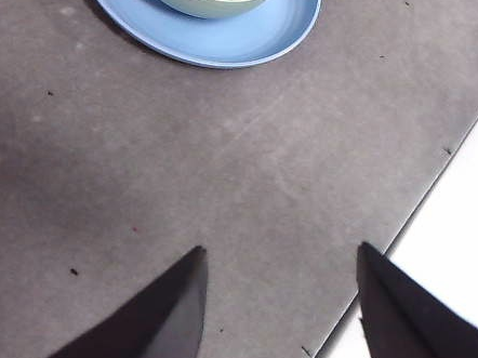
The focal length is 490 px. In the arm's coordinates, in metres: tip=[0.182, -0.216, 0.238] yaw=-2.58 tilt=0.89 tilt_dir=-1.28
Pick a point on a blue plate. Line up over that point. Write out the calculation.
Blue plate: pixel (255, 37)
Where the gripper would land: (179, 347)
Offset right in the image: about 0.039 m
Offset up in the image: about 0.241 m
Image right, in the arm's axes = (cos(yaw), sin(yaw)) = (cos(-2.58), sin(-2.58)) = (-0.846, -0.533)
Image up, in the arm's axes = (-sin(yaw), cos(yaw)) = (0.533, -0.846)
Move = offset right * image right + offset up * image up = 0.039 * (-0.846, -0.533) + 0.241 * (0.533, -0.846) = (0.095, -0.225) m
Goal = tip + move = (0.182, -0.216) + (0.095, -0.225) = (0.277, -0.441) m
Distance to move = sqrt(0.095^2 + (-0.225)^2) = 0.244 m
Lined up before the move (within 0.02 m)? 0.244 >= 0.02, so no
